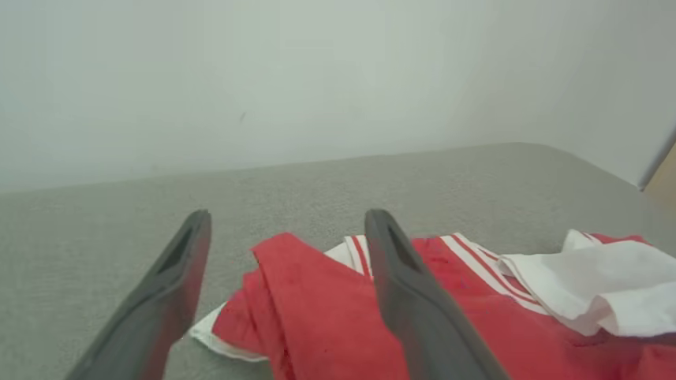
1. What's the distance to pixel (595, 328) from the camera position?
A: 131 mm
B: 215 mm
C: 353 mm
B
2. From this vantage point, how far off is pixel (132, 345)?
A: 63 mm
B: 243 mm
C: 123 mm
A
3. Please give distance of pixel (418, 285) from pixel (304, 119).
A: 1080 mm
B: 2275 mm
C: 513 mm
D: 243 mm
C
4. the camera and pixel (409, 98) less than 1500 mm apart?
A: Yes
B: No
A
